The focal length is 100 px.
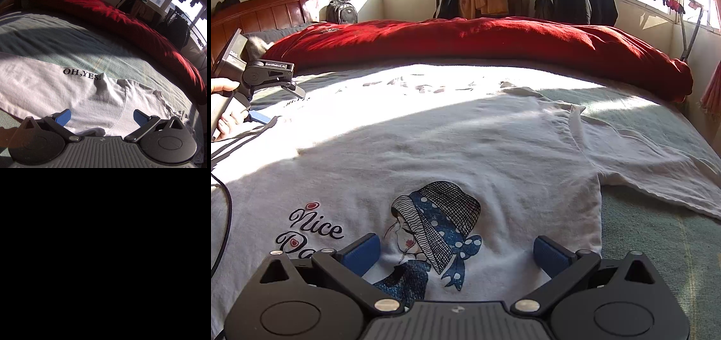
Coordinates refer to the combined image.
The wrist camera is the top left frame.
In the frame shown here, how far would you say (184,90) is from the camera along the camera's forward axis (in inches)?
17.37

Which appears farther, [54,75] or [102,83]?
[102,83]

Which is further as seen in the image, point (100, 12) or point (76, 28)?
point (100, 12)

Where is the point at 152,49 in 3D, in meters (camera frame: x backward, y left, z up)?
(-0.420, -0.254, 0.191)

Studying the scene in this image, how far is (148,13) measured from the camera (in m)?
1.032

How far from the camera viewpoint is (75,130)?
0.458 ft

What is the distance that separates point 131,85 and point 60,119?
0.197 meters

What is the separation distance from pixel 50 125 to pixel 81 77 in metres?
0.144

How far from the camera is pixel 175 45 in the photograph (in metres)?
0.986

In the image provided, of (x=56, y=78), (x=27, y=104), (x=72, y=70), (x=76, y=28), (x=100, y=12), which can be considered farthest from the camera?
(x=100, y=12)

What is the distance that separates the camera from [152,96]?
0.261m

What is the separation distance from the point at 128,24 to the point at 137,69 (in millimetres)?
265

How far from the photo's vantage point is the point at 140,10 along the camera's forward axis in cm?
104.4

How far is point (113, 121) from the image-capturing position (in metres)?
0.167

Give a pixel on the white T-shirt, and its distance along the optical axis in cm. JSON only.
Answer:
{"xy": [54, 87], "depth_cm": 16.6}

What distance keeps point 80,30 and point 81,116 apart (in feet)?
1.108

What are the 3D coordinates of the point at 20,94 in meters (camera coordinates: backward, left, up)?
(-0.125, 0.147, -0.013)

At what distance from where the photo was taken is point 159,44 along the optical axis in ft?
1.368
